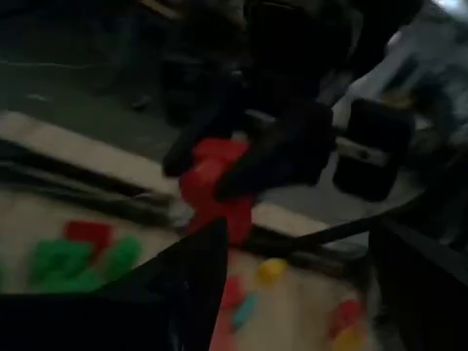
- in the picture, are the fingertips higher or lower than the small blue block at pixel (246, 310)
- The fingertips are higher in the picture.
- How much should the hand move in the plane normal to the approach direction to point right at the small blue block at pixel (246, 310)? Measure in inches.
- To center the small blue block at pixel (246, 310) on the tool axis, the gripper moves 2.2 in left and 12.1 in down.
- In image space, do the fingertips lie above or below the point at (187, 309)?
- In the image, the fingertips are above the point at (187, 309).
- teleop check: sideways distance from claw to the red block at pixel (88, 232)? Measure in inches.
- Taken left-right from the claw, the red block at pixel (88, 232) is located 10.4 in left.
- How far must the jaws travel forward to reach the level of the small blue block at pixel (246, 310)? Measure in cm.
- In the pointing direction, the distance still to close between the jaws and the small blue block at pixel (246, 310) is 29.7 cm.
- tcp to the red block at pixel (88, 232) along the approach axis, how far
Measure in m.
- Counting only the direction the gripper points, the red block at pixel (88, 232) is ahead of the jaw tips by 0.277 m.
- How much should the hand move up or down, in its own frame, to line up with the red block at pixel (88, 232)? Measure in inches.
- The up/down move of the end effector in its own frame that lines it up with the red block at pixel (88, 232) is 6.3 in down.
